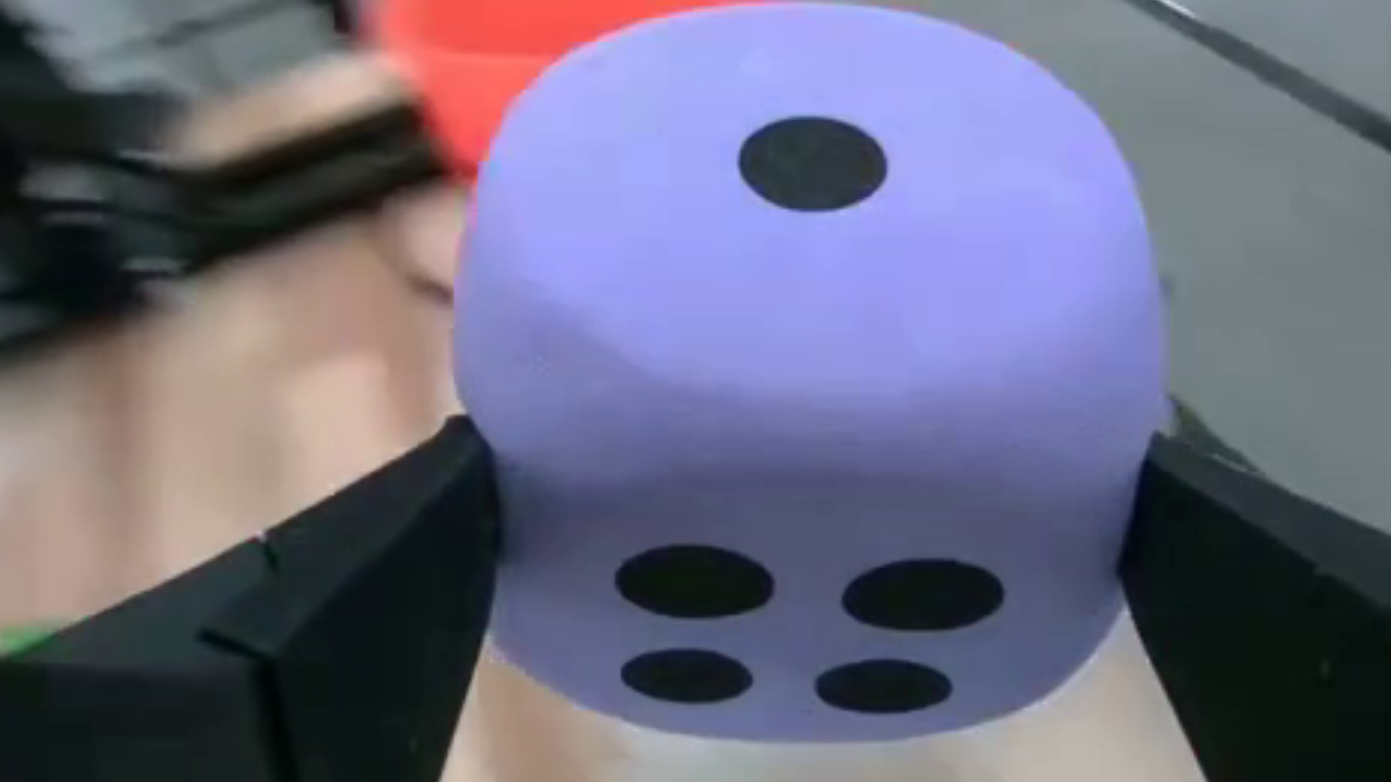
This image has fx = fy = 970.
Verify: width of the purple die > 0.2 metres? Reply YES or NO.
NO
camera to the purple die distance pls
Tell me briefly.
The depth of the purple die is 0.089 metres.
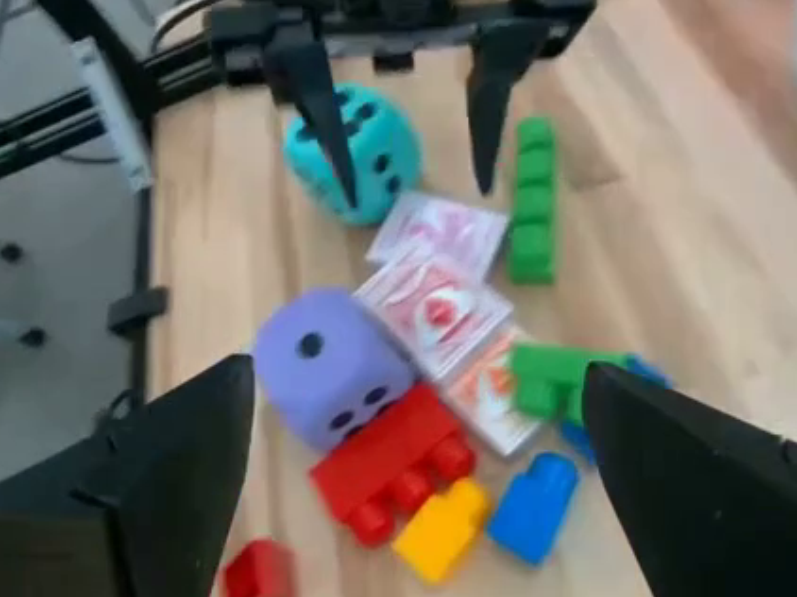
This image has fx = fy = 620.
Verify: width of the green brick at [533, 240] > 0.08 metres? Reply YES or NO.
NO
camera to the green brick at [533, 240] distance pls
Tell me briefly.
The depth of the green brick at [533, 240] is 0.411 metres.
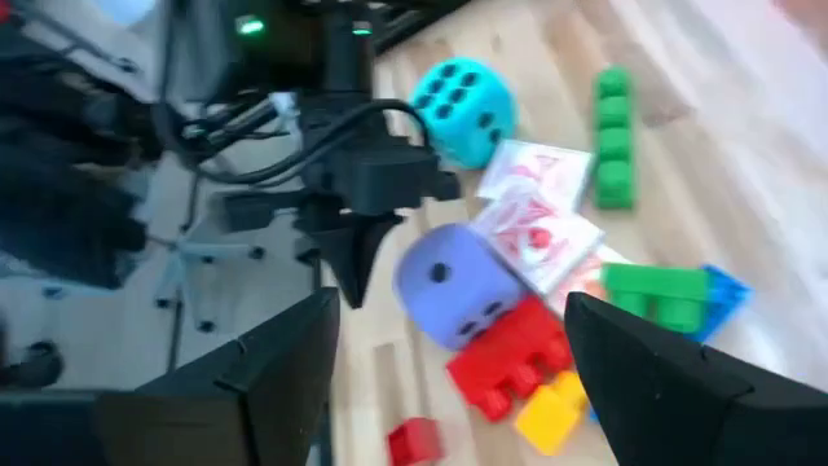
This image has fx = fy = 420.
Verify: width of the lime eight-stud brick at [613, 88] > 0.048 metres? Reply YES or NO.
NO
camera to the purple die at [458, 289] distance pls
Tell me briefly.
The depth of the purple die at [458, 289] is 0.317 metres.
